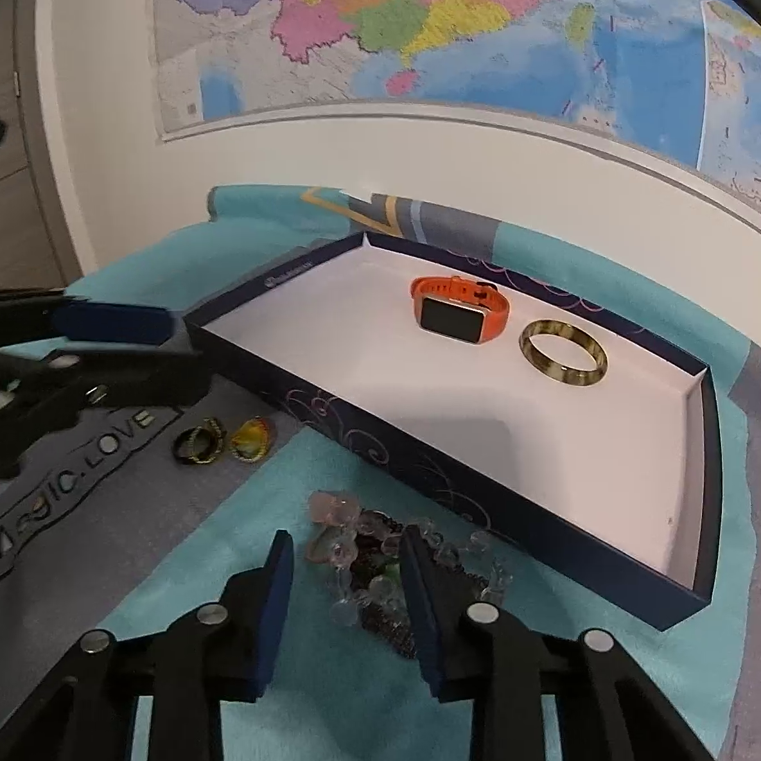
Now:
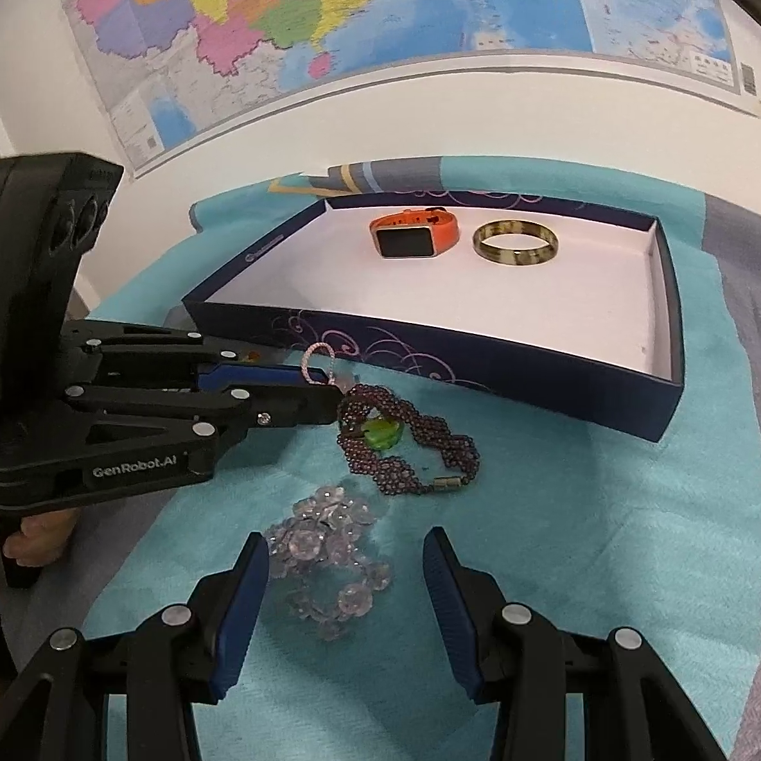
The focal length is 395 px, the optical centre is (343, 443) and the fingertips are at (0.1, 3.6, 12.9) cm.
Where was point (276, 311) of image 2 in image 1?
[296, 381]
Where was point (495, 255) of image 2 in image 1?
[544, 365]
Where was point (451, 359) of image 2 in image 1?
[487, 507]
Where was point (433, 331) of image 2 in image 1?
[473, 473]
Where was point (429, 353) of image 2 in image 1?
[469, 496]
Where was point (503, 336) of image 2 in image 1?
[539, 499]
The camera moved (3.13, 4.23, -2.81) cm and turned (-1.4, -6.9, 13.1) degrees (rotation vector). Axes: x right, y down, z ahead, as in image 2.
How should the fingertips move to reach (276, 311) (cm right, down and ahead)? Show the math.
In image 1: (296, 381)
Lens distortion: too large to triangulate
Depth by eye: about 20.3 cm
Right of the camera: about -3.6 cm
Down from the camera: about -7.2 cm
From the fingertips = (right, down, depth) - fingertips = (-3.6, -7.2, 20.3) - (0.1, 3.6, 12.9) = (-3.7, -10.8, 7.4) cm
Would the fingertips close on that exact spot? no
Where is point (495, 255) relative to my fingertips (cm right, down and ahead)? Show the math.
In image 1: (544, 365)
Lens distortion: large, but it mostly cancels out here
Without the rotation = (544, 365) rotated by (1.4, 6.9, -13.1) degrees = (583, 296)
Disparity in x = 583 - 495 = 88 px
Pixels from centre = 583 - 343 = 240 px
Depth = (focal length * move right - pixels from centre * move ahead) / disparity = (395 * 3.13 - 240 * (-2.81)) / 88 = (1236.35 - (-674.4)) / 88 = 1910.75 / 88 = 21.7 cm
Right of the camera: about 9.6 cm
Down from the camera: about -12.0 cm
From the fingertips = (right, down, depth) - fingertips = (9.6, -12.0, 21.7) - (0.1, 3.6, 12.9) = (9.5, -15.6, 8.8) cm
Would the fingertips close on that exact spot? no
